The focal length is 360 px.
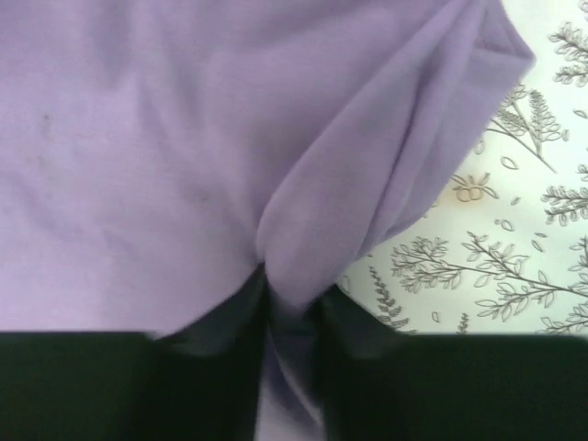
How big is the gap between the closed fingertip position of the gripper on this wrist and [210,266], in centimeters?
3.5

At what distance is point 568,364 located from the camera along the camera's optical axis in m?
0.03

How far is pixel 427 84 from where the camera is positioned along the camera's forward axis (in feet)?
0.40

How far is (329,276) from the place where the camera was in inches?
4.97

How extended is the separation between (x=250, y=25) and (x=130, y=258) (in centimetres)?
10.8

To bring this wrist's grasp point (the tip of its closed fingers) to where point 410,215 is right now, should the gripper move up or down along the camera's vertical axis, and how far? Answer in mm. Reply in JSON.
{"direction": "up", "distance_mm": 23}

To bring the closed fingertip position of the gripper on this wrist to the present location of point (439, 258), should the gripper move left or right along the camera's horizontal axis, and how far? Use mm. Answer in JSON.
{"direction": "right", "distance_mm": 60}

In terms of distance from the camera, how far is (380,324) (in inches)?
3.36

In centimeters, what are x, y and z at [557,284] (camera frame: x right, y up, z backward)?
(10.3, -2.3, -14.0)

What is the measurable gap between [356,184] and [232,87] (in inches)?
2.31

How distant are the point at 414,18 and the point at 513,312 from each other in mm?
118

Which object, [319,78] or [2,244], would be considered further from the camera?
[2,244]

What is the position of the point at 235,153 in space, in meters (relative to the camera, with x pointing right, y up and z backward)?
(-0.023, 0.027, -0.140)

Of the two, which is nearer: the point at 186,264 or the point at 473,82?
the point at 473,82

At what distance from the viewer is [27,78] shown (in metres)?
0.15

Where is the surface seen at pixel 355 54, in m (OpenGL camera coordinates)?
(0.021, 0.060, -0.126)

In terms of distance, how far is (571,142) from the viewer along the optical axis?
127mm

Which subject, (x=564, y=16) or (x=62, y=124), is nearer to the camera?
(x=564, y=16)

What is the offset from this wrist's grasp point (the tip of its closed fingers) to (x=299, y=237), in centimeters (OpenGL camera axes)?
(0.3, 1.5, 2.2)

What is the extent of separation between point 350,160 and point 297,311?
5.5 centimetres

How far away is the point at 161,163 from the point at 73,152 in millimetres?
39

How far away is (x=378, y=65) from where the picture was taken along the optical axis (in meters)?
0.12

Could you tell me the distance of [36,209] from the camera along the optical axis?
0.16m

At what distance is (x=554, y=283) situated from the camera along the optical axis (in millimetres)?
140

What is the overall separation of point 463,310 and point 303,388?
7.2 centimetres
